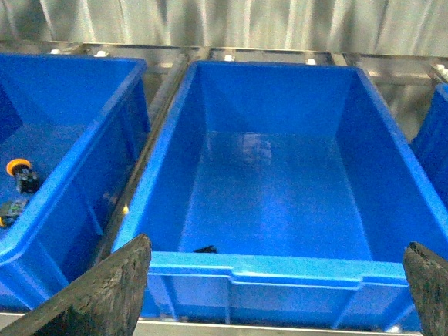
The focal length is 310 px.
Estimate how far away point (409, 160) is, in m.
0.41
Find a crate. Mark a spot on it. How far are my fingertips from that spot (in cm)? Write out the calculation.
Where the fingertips would meet: pixel (273, 244), depth: about 10.2 cm
Crate: pixel (283, 166), depth: about 66.5 cm
Forward = object depth - fingertip depth = 66.5 - 10.2 = 56.3 cm
Right of the fingertips: about 7.1 cm
Down from the fingertips: about -4.8 cm
Total distance = sqrt(forward^2 + right^2 + down^2) = sqrt(56.3^2 + 7.1^2 + (-4.8)^2) = 56.9 cm
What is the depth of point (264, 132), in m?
0.76
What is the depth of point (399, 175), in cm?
42.7
